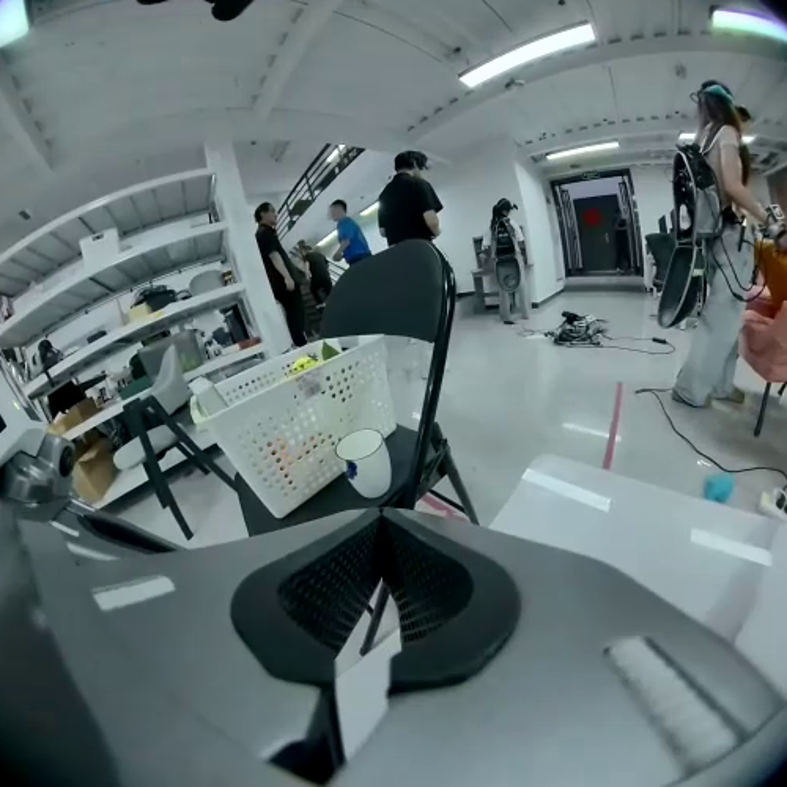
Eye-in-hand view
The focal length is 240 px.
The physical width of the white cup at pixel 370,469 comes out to 2.6 inches.
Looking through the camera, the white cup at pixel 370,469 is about 13.0 inches away.
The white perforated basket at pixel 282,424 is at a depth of 13.1 inches.
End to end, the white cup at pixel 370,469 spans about 4.3 inches.
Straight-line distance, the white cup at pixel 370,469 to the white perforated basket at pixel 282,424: 5.7 inches.
